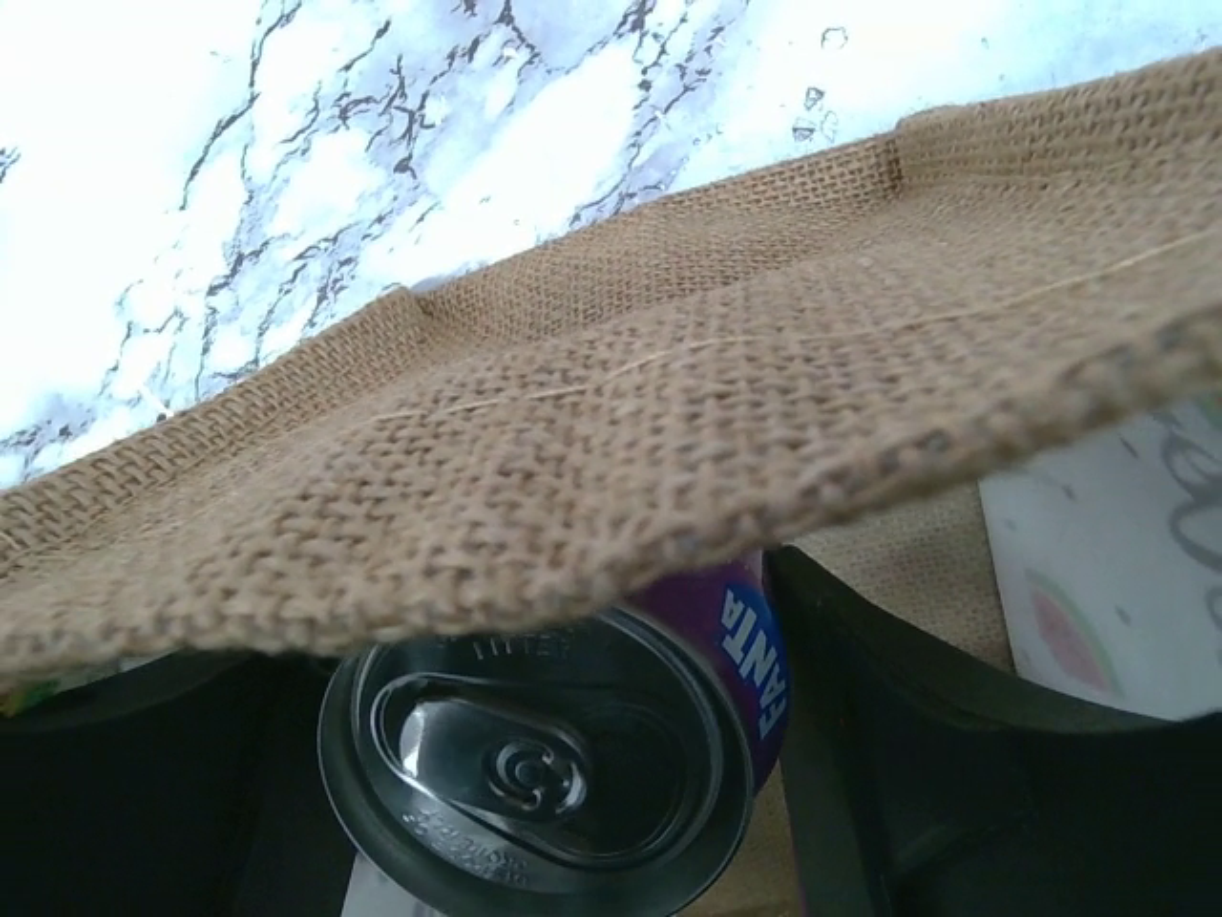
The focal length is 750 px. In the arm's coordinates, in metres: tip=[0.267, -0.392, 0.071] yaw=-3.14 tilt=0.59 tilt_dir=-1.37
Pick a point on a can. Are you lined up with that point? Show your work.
Can: pixel (575, 768)
Where the gripper would land: (581, 561)
Offset right in the image ≈ 0.010 m
Offset up in the image ≈ 0.001 m
Image right, in the arm's axes = (cos(yaw), sin(yaw)) = (cos(-3.14), sin(-3.14)) = (-1.000, -0.002)
Image up, in the arm's axes = (-sin(yaw), cos(yaw)) = (0.002, -1.000)
Move = offset right × image right + offset up × image up = 0.010 × (-1.000, -0.002) + 0.001 × (0.002, -1.000) = (-0.010, -0.001) m
Goal = tip + move = (0.267, -0.392) + (-0.010, -0.001) = (0.257, -0.393) m
Distance to move = √((-0.010)² + (-0.001)²) = 0.010 m
Lined up (within 0.02 m)? 0.010 < 0.02, so yes
